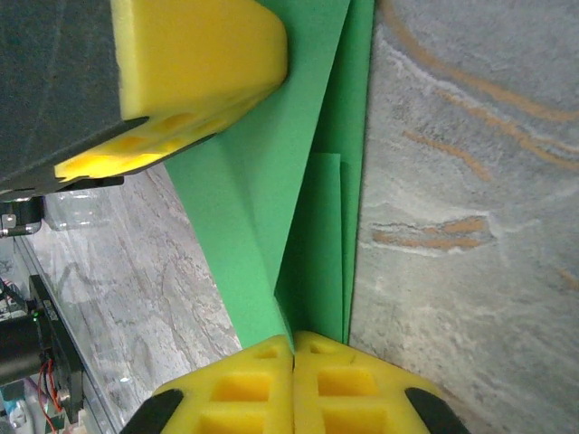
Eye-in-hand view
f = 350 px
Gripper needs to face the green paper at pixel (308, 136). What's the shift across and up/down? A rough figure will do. Approximately 3mm to the right and 54mm up.
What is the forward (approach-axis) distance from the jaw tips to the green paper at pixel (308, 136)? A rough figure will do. I'd say 14mm.
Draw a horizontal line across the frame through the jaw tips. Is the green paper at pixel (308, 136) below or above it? In the frame, the green paper at pixel (308, 136) is above the jaw tips.
